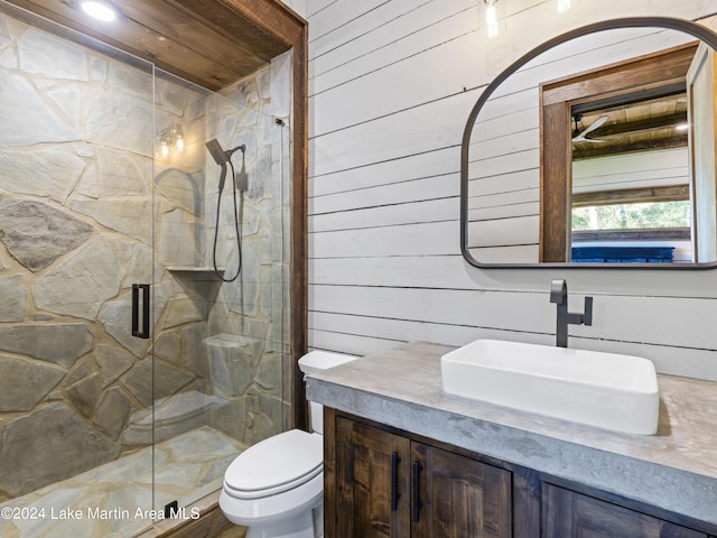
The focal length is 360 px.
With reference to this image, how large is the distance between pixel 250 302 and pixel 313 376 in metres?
1.12

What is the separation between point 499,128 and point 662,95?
18.7 inches

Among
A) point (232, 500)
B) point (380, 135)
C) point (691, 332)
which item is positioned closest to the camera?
point (691, 332)

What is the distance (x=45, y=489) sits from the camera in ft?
5.85

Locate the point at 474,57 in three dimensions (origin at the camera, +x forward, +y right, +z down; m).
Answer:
(1.42, 0.46, -0.84)

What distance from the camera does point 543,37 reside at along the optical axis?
1.27 metres

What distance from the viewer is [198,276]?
2.03 metres

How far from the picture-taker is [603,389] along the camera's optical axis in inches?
28.4

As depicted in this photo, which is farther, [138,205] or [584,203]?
[138,205]

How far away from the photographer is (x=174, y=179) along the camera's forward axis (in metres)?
1.98

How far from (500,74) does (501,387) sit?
115 cm

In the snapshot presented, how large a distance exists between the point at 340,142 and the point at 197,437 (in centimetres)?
176

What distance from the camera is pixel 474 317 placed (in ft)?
4.62

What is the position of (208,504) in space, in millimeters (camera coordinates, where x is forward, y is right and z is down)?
(1685, -702, 1106)

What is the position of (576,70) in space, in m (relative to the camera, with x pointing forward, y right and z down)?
(1.21, 0.74, -0.67)

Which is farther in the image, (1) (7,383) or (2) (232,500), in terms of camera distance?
(1) (7,383)

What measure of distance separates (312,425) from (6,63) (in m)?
2.23

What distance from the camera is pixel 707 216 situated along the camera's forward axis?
1.03 metres

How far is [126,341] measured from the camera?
6.64 ft

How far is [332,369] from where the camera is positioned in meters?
1.15

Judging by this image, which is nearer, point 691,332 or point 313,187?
point 691,332

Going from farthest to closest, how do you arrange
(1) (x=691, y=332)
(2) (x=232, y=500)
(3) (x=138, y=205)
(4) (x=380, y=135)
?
(3) (x=138, y=205), (4) (x=380, y=135), (2) (x=232, y=500), (1) (x=691, y=332)

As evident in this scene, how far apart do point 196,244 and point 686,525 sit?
2.12 m
